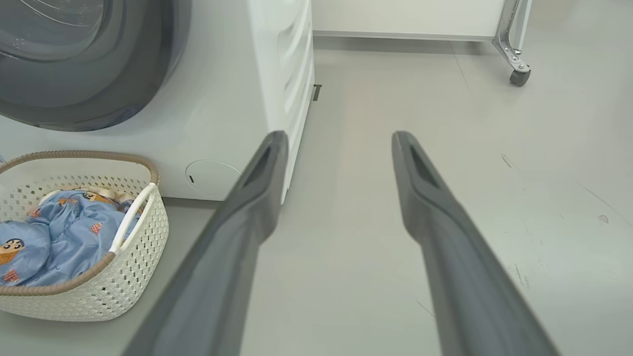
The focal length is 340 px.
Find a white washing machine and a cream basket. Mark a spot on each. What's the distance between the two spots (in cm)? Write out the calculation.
White washing machine: pixel (65, 6), depth ≈ 45.8 cm
Cream basket: pixel (98, 295), depth ≈ 43.2 cm
Gap in the image plane ≈ 39.0 cm
Depth gap = 45.8 - 43.2 = 2.6 cm
Distance = sqrt(gap in the image plane^2 + depth gap^2) = sqrt(39.0^2 + 2.6^2) = 39.1 cm
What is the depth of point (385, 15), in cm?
106.7
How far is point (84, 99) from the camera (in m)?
0.449
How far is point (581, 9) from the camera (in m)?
1.492
